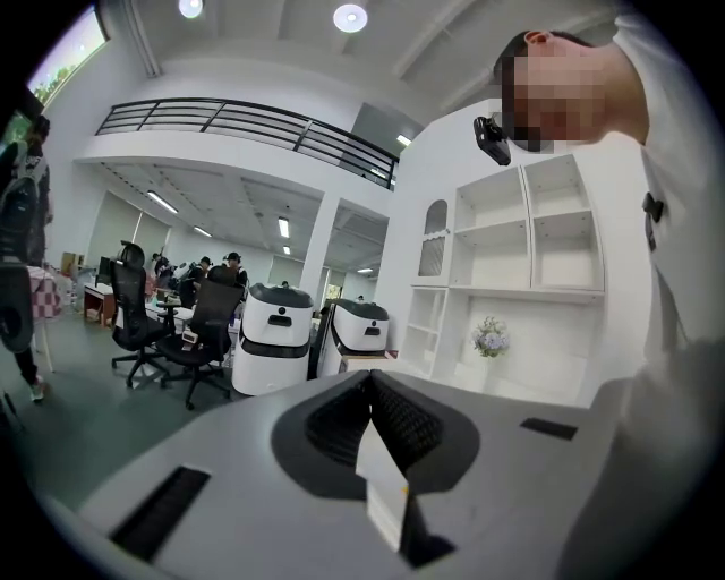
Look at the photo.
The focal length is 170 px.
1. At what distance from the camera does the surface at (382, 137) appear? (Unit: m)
~3.39 metres.
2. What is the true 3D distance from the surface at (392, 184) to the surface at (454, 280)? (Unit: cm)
~235 centimetres.
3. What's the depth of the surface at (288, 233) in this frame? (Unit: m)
~3.75 metres.
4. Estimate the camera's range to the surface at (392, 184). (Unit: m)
~2.55 metres.
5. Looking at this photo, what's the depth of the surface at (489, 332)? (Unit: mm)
~579 millimetres.
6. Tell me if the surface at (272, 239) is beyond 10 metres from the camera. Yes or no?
No.
